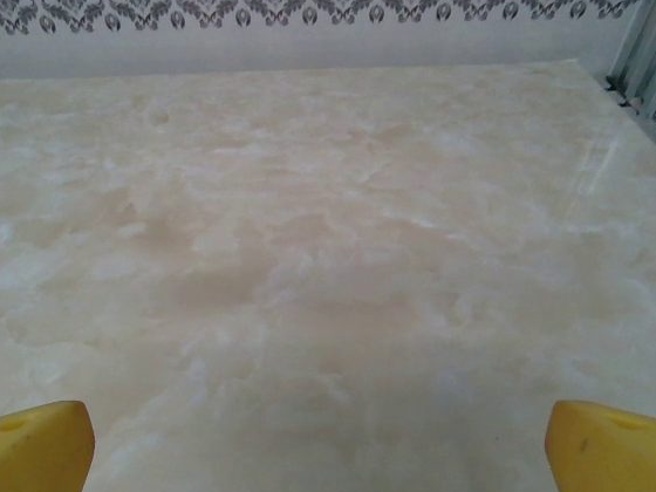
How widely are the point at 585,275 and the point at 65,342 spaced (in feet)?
0.88

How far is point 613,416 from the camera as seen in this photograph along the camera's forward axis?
0.08m

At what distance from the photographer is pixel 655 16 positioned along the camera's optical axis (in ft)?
1.33

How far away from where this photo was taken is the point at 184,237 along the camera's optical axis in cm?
27.2

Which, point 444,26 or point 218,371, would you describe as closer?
point 218,371

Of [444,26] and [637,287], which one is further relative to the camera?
[444,26]

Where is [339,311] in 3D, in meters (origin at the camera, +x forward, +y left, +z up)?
(0.232, -0.005, -0.033)

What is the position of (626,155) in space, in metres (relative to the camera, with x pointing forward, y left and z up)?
(0.327, -0.210, 0.064)

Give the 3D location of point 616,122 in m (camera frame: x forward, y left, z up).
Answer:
(0.359, -0.223, 0.096)

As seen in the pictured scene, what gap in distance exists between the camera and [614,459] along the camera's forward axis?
2.98 inches

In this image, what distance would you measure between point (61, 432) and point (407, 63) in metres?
0.43

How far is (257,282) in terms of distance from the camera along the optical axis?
24.6cm

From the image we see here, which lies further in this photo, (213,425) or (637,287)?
(637,287)

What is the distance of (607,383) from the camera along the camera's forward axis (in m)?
0.20

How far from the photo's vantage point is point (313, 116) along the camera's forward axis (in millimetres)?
369

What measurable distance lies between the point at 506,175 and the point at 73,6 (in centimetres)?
39.3

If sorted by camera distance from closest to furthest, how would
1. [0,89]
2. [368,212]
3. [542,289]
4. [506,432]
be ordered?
[506,432]
[542,289]
[368,212]
[0,89]

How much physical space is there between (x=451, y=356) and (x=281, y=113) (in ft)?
0.80

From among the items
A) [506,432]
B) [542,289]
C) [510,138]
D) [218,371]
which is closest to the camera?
[506,432]

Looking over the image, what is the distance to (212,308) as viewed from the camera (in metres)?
0.23

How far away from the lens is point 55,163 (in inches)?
12.90

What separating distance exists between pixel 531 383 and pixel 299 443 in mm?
105

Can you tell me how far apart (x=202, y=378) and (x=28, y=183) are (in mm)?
210
